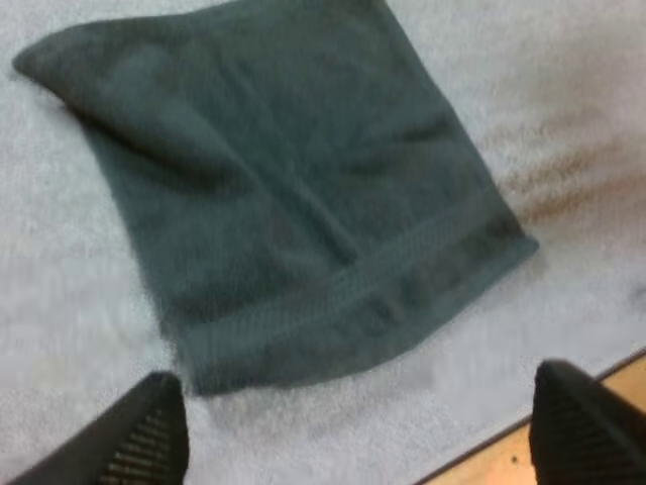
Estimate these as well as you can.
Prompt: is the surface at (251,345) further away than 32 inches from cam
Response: no

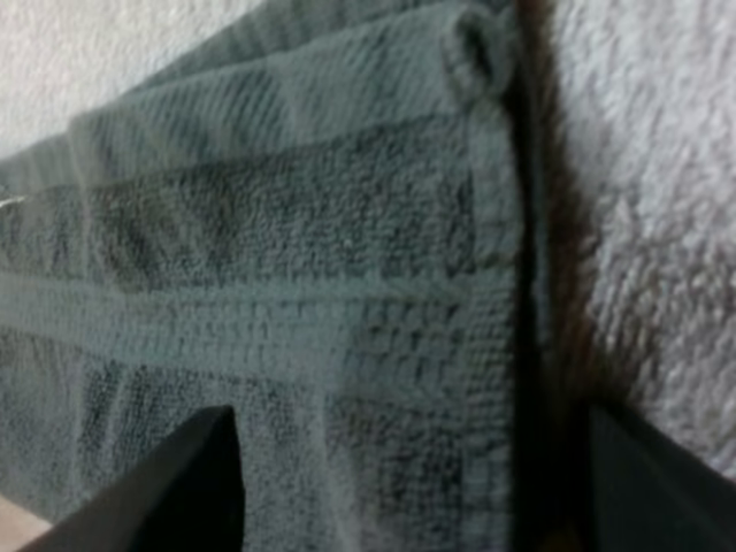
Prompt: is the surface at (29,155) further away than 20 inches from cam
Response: no

